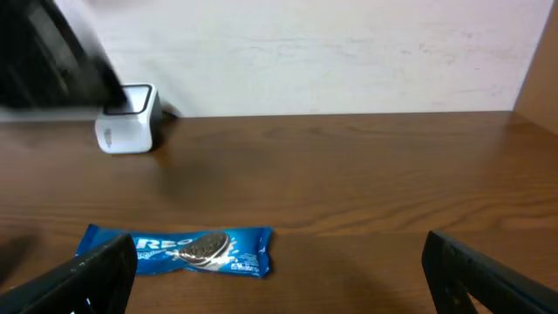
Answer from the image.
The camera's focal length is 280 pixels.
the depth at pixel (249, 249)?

Somewhere near 11.1 inches.

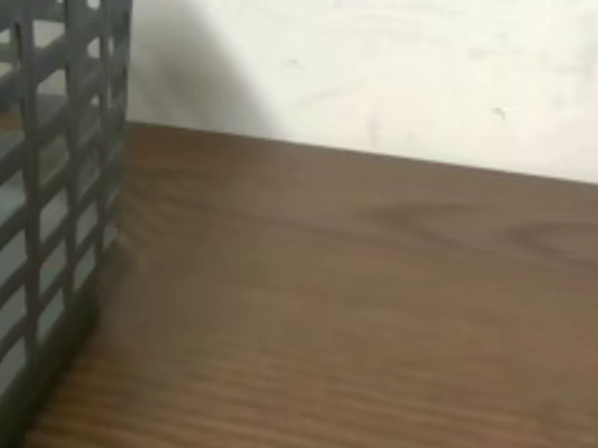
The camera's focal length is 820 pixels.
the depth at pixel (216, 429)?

Somewhere near 13.5 inches.

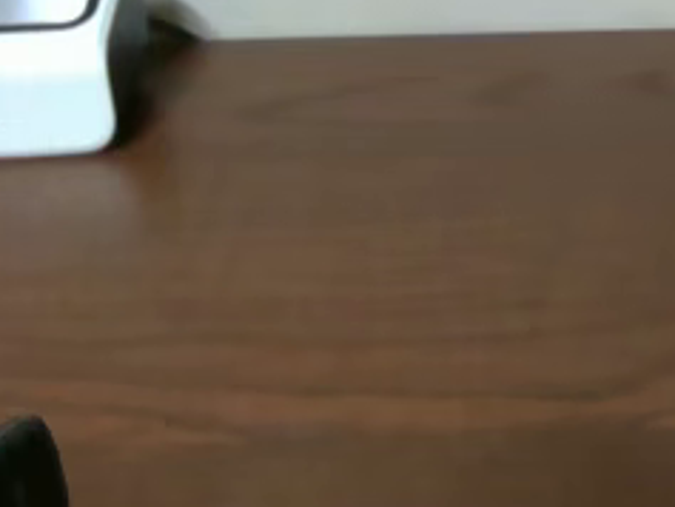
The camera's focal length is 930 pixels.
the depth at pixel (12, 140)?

Somewhere near 20.4 inches.

